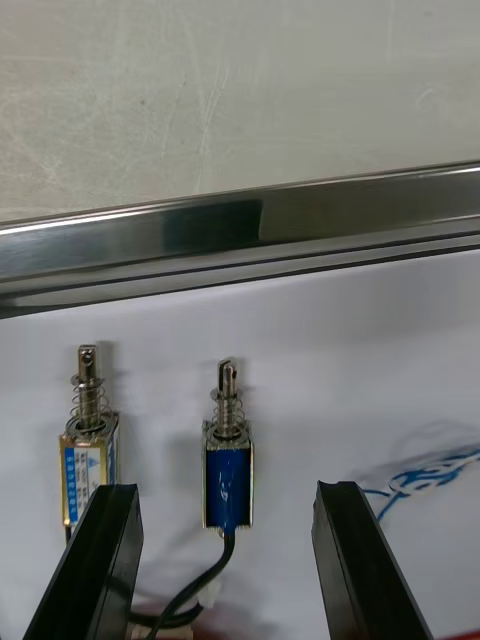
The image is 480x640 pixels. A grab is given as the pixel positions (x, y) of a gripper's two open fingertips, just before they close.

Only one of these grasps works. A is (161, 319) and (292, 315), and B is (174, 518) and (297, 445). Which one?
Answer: B

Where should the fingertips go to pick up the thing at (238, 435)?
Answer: [[165, 443], [286, 440]]

